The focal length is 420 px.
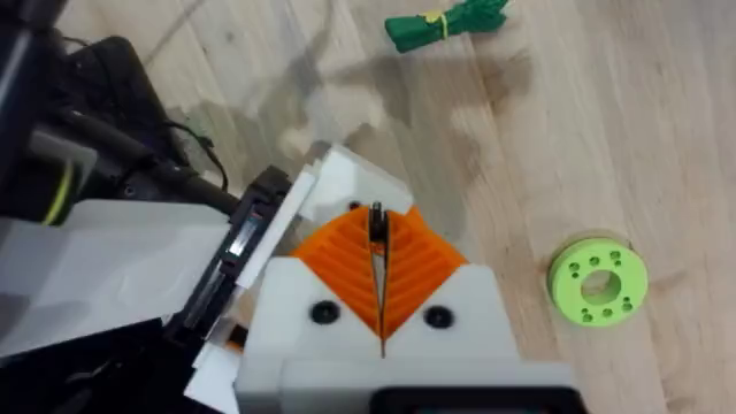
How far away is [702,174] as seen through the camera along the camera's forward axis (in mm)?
390

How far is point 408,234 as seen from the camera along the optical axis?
6.49 inches

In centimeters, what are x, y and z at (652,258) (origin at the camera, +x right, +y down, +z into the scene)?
(27.5, 5.6, 41.3)

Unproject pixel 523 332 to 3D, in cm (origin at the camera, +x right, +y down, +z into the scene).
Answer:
(15.8, 13.9, 44.1)

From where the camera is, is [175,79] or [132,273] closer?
[132,273]

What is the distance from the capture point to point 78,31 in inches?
15.01

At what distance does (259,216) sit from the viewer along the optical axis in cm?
21.2

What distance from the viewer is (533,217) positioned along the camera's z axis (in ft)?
1.336

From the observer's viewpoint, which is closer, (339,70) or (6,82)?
(6,82)

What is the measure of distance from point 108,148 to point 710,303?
0.534m

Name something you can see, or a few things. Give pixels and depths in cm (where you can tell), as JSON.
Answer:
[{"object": "vegetable", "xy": [449, 24], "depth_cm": 34.5}, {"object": "screw", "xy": [376, 224]}]

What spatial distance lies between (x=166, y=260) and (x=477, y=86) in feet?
0.972

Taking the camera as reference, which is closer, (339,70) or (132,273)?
(132,273)

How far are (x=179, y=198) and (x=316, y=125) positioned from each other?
0.636ft

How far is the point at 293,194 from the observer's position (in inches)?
8.23

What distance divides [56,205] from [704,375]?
578 millimetres

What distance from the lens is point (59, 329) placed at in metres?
0.157

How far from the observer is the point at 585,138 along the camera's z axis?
386 millimetres
